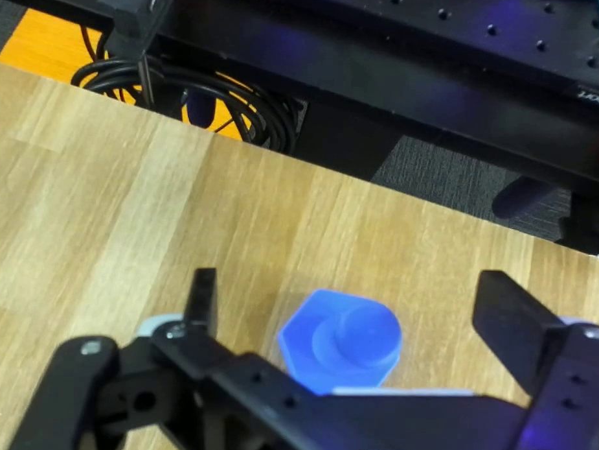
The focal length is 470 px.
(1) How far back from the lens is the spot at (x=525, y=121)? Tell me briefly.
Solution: The distance from the camera to the spot at (x=525, y=121) is 25.2 cm.
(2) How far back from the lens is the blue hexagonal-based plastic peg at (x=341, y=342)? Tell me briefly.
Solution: The distance from the camera to the blue hexagonal-based plastic peg at (x=341, y=342) is 16.8 cm.
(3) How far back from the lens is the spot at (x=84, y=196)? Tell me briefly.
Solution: The distance from the camera to the spot at (x=84, y=196) is 21.8 cm.
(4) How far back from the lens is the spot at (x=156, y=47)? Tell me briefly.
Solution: The distance from the camera to the spot at (x=156, y=47) is 24.3 cm.
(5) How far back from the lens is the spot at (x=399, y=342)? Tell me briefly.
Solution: The distance from the camera to the spot at (x=399, y=342) is 16.7 cm.
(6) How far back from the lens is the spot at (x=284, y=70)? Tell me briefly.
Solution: The distance from the camera to the spot at (x=284, y=70) is 24.3 cm.
